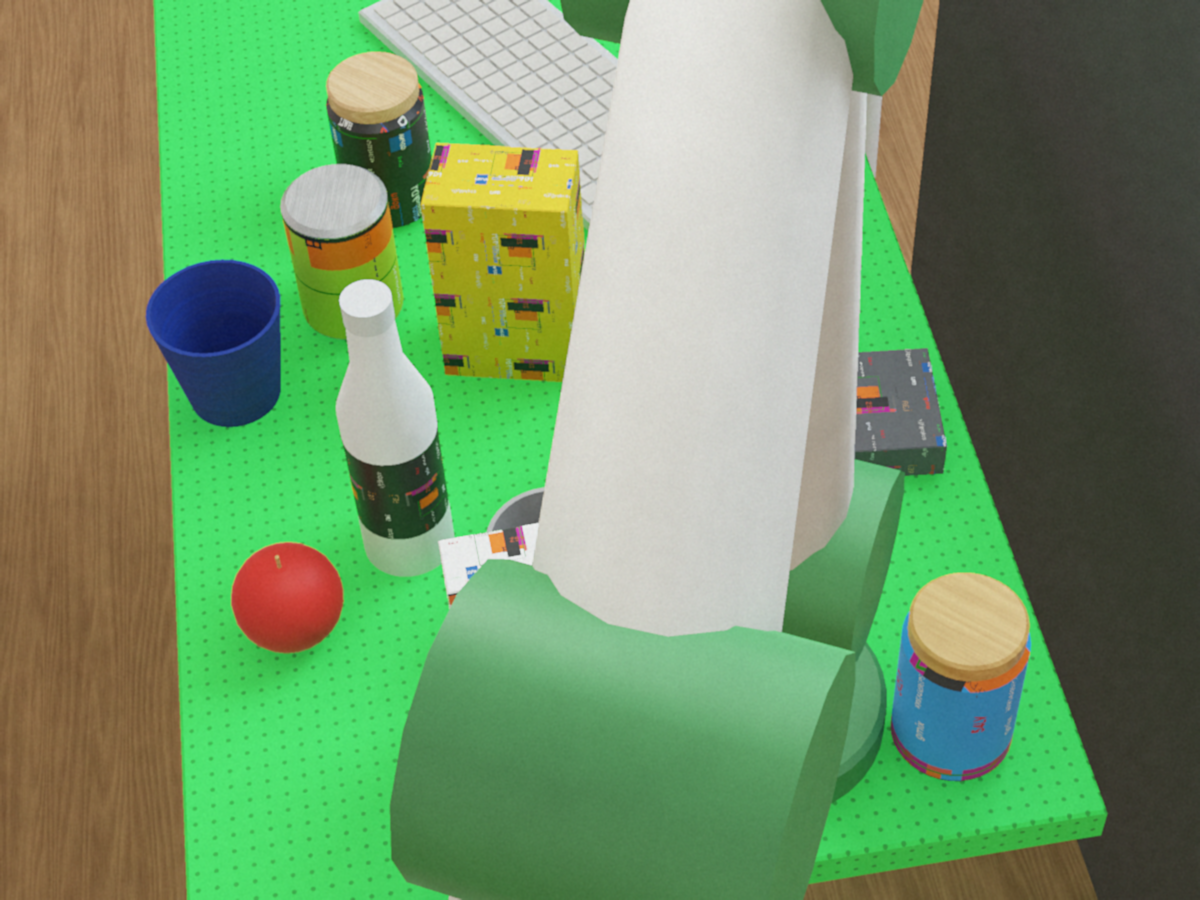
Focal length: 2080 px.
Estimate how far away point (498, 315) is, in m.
1.420
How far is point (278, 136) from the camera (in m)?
1.646
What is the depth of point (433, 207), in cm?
134.8
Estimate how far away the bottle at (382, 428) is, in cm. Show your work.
Physical size ≈ 5.9 cm
Endpoints: (341, 435), (436, 420)
Size in the image = √((436 - 341)² + (435 - 420)²) = 96 px
Distance from the camera = focal length × physical size / size in the image = 2080 × 5.9 / 96 = 127.8 cm
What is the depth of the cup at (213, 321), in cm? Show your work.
Physical size ≈ 11.4 cm
Endpoints: (213, 260), (213, 424)
Size in the image = 424 - 260 = 164 px
Distance from the camera = focal length × physical size / size in the image = 2080 × 11.4 / 164 = 144.6 cm
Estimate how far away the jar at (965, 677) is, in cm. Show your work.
Physical size ≈ 7.1 cm
Endpoints: (897, 668), (1022, 685)
Size in the image = √((1022 - 897)² + (685 - 668)²) = 126 px
Distance from the camera = focal length × physical size / size in the image = 2080 × 7.1 / 126 = 117.2 cm
